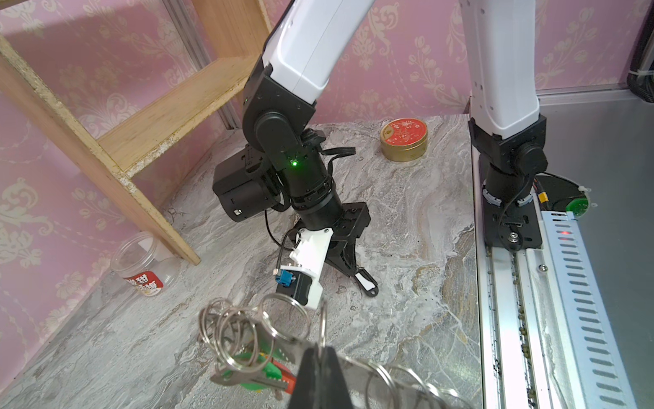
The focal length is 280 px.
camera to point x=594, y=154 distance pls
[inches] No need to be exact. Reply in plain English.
From the lens, point x=594, y=154 is about 19 inches away.

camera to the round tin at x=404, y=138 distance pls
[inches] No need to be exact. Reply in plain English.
From the lens, the round tin at x=404, y=138 is about 23 inches away.

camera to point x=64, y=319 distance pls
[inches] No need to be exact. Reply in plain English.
From the lens, point x=64, y=319 is about 21 inches away.

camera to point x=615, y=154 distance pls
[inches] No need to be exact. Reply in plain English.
From the lens, point x=615, y=154 is about 19 inches away.

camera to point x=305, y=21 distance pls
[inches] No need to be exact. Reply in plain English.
From the lens, point x=305, y=21 is about 9 inches away.

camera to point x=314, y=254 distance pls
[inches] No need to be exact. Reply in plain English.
From the lens, point x=314, y=254 is about 14 inches away.

